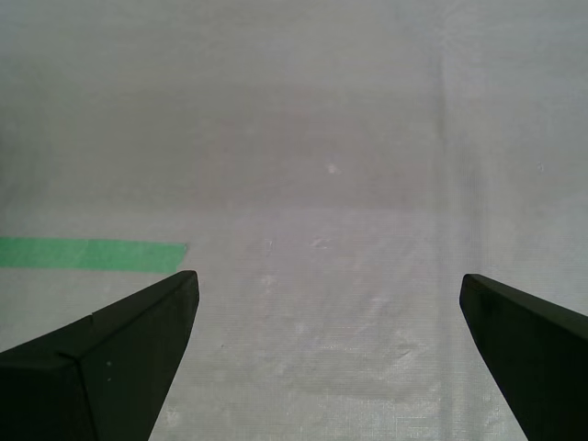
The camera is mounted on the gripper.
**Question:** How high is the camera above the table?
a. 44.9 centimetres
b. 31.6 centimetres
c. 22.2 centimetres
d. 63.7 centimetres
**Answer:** c

